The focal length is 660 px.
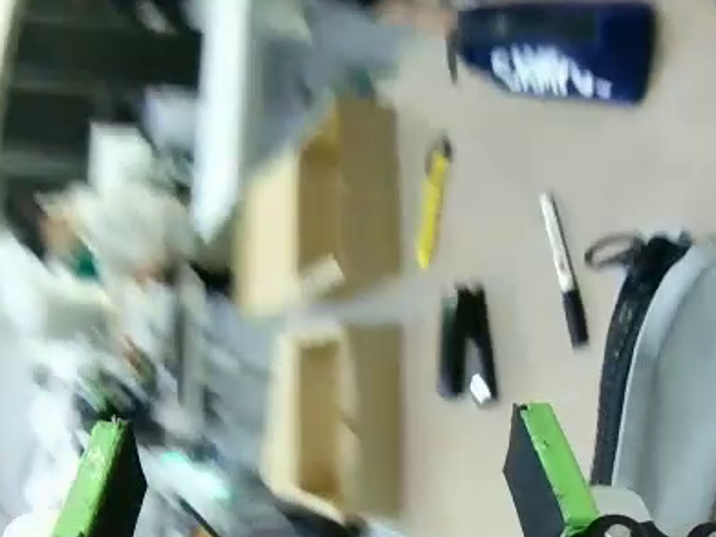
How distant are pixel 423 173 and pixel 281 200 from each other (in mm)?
333

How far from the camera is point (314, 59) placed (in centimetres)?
293.6

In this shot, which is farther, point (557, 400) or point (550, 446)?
point (557, 400)

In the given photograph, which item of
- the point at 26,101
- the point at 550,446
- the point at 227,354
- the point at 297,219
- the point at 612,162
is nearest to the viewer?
the point at 550,446

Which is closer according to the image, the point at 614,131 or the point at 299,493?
the point at 614,131

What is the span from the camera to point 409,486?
786mm

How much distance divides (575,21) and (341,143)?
452 millimetres

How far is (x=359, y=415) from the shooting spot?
2.573 feet

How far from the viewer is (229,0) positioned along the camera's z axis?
244.0 centimetres

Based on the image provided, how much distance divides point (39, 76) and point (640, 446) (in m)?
5.536

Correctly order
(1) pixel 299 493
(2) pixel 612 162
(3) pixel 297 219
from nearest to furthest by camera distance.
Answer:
(2) pixel 612 162, (1) pixel 299 493, (3) pixel 297 219

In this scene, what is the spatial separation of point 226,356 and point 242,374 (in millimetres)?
112

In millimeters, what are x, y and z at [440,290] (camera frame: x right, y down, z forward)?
(95, 25, 763)

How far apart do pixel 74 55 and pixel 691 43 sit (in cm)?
540.6

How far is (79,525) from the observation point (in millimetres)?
111

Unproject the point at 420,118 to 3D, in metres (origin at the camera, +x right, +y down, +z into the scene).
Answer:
(0.081, -0.190, 0.832)

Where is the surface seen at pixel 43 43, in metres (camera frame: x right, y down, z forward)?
(-2.540, -1.857, 4.810)

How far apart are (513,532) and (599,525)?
0.533 meters

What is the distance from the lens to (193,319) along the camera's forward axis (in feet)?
8.518

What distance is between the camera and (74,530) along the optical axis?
0.358 ft

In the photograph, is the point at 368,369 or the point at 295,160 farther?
the point at 295,160

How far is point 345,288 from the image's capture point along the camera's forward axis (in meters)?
0.906

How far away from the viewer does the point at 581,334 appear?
526 millimetres
